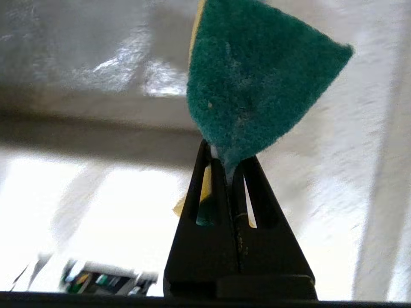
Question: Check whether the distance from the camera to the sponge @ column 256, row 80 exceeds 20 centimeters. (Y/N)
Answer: N

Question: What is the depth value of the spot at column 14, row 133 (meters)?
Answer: 0.245 meters

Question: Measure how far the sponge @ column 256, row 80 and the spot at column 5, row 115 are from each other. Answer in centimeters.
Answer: 25.2 centimeters

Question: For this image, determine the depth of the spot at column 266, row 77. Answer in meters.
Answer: 0.098 meters

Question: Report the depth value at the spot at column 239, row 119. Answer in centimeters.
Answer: 10.0 centimeters

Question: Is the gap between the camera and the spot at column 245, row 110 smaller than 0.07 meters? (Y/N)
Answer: N

